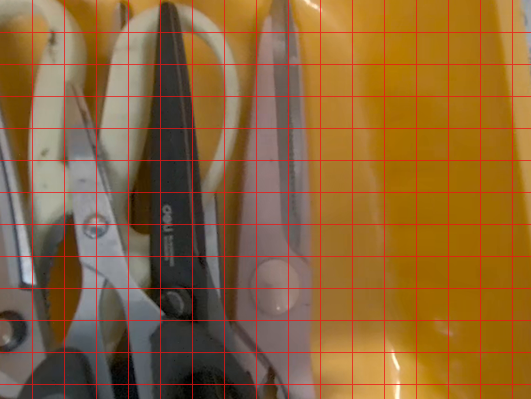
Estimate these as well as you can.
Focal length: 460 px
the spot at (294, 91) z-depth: 14.8 cm.
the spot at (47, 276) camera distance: 12.4 cm.
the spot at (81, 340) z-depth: 11.3 cm.
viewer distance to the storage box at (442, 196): 12.6 cm.
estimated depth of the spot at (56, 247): 12.8 cm.
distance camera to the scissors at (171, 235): 11.8 cm.
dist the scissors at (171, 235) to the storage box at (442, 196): 7.4 cm.
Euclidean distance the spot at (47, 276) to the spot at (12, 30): 6.9 cm.
